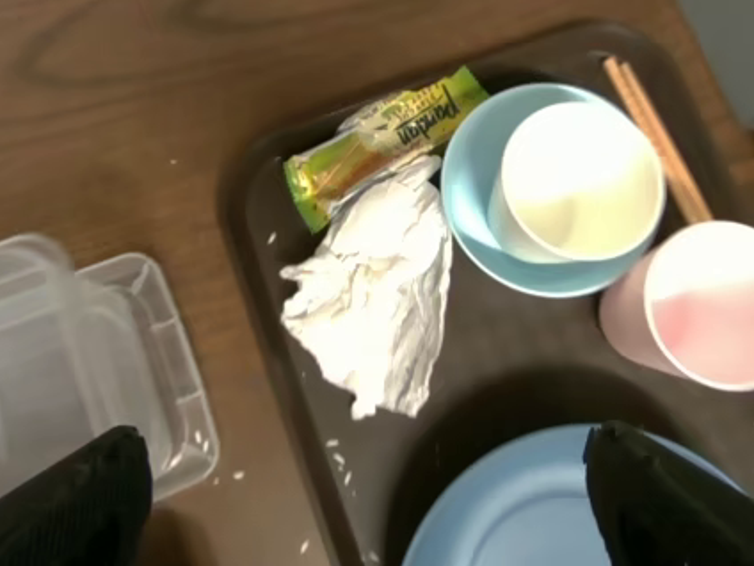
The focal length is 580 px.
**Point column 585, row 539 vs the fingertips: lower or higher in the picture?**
Lower

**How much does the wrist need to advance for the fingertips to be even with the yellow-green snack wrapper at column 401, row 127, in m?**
0.289 meters

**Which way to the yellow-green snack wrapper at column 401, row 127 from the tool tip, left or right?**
Right

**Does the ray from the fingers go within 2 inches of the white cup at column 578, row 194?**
Nope

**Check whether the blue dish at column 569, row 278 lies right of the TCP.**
Yep

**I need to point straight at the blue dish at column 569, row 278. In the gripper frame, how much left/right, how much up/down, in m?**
Right: 0.110 meters / down: 0.077 meters

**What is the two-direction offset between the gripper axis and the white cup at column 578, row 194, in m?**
Right: 0.102 meters / down: 0.024 meters

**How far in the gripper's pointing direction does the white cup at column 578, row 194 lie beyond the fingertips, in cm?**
18.6 centimeters

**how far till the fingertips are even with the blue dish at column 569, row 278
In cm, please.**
19.9 centimeters

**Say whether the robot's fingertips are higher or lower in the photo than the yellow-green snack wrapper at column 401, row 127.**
Lower

